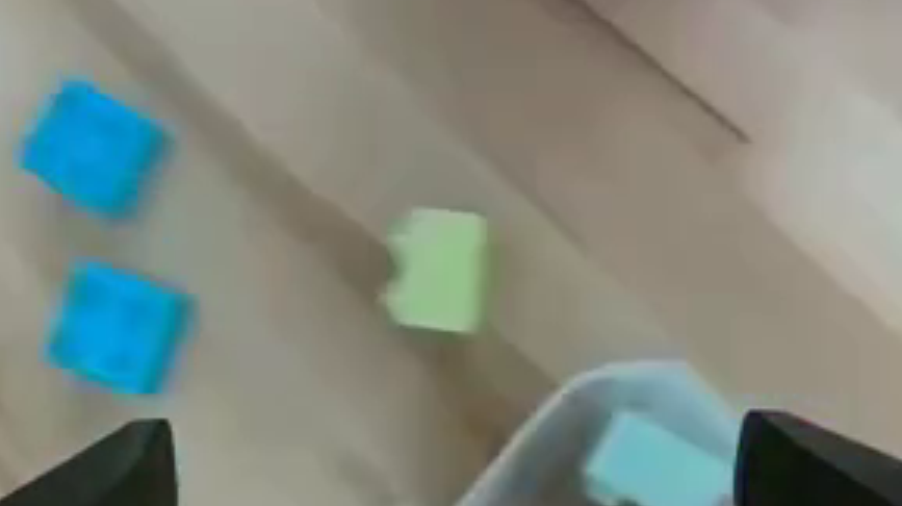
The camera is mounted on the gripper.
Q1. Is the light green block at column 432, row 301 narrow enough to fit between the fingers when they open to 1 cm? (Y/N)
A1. N

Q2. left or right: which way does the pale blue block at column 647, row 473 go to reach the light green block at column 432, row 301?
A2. left

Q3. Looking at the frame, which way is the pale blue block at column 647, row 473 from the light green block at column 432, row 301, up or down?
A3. down

